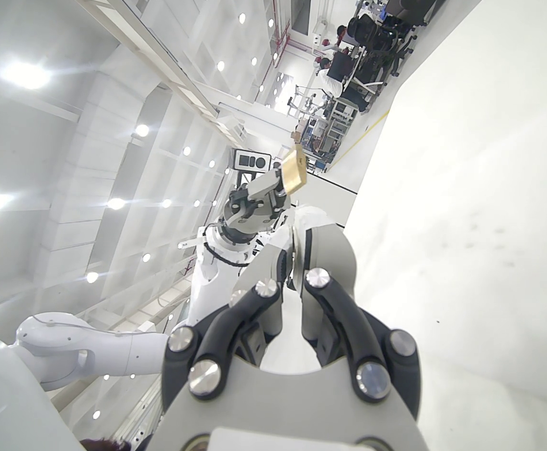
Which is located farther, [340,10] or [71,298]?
[340,10]

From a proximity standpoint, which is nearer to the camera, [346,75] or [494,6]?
[494,6]

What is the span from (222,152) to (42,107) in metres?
4.069

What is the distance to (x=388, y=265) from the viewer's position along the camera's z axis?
32.2cm

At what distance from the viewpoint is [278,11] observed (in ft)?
18.028

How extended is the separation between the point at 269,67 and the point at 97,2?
4869mm

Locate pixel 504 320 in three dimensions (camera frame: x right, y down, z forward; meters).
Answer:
(0.156, 0.064, 0.141)

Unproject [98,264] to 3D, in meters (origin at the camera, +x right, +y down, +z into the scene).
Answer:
(-3.073, 0.692, 3.982)

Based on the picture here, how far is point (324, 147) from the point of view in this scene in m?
5.790

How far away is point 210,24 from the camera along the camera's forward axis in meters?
3.921

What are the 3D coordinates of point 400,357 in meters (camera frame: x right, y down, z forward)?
(0.037, 0.039, 0.064)

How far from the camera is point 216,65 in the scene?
4.577 meters

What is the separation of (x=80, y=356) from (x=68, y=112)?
11.012ft

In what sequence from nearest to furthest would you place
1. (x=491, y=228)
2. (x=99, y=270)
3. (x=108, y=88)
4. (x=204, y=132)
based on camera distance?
(x=491, y=228) → (x=108, y=88) → (x=99, y=270) → (x=204, y=132)

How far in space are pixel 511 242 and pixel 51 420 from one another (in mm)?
545

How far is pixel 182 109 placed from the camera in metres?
4.325

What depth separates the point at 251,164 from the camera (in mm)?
381

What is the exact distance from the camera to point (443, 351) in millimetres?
180

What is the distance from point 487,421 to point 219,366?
7.24 inches

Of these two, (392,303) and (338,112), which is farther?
(338,112)

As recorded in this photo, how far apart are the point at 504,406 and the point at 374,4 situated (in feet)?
17.188

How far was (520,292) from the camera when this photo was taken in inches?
5.39

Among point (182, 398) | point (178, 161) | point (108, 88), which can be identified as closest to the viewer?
point (182, 398)
